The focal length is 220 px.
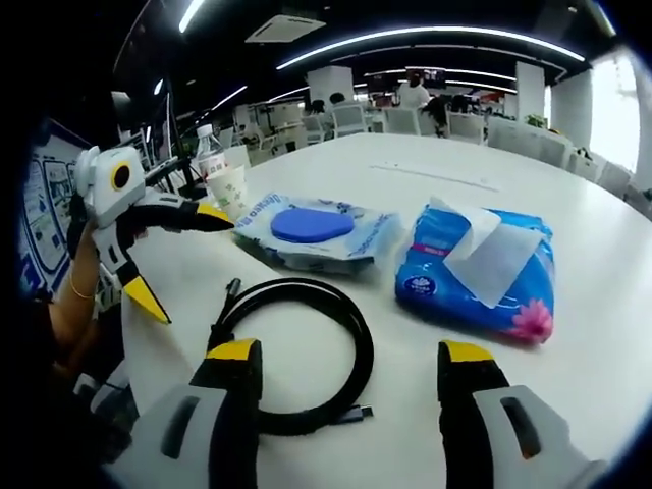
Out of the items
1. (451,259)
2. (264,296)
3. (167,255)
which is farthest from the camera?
(167,255)

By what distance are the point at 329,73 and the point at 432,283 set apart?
5.086 meters

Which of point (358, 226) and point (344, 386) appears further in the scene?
point (358, 226)

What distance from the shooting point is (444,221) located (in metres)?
0.152

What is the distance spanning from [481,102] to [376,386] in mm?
5025

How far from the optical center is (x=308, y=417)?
93 millimetres

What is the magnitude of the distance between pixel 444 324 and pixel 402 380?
55 millimetres

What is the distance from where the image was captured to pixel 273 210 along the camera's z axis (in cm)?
31.1

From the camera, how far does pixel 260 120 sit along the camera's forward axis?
13.957 feet

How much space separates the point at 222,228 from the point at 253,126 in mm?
5357

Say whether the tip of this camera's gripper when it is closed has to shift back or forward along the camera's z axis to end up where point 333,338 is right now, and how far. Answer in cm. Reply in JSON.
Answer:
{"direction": "forward", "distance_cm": 2.0}

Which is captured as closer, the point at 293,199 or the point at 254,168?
the point at 293,199

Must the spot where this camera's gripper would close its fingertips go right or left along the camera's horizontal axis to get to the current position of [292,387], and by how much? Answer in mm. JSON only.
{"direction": "left", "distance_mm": 44}

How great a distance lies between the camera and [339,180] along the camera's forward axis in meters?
0.415

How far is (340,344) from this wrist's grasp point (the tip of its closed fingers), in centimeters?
2.4

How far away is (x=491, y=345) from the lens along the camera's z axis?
11.8 centimetres

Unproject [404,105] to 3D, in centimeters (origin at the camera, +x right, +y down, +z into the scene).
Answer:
(74.1, -167.5, 207.1)

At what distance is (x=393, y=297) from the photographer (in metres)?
0.172

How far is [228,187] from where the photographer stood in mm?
307

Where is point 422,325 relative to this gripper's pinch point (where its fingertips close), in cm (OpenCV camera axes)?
(4.9, 0.3, 1.9)

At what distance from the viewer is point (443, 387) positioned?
0.247ft

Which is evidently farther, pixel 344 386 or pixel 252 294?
pixel 252 294

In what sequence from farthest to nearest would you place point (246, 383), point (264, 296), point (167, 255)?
1. point (167, 255)
2. point (264, 296)
3. point (246, 383)

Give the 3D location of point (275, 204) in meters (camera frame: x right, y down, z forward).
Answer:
(-0.104, -0.067, 0.321)

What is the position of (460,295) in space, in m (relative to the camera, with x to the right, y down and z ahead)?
(0.082, 0.033, 0.130)

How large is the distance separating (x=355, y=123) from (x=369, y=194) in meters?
2.588

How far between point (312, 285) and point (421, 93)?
2631mm
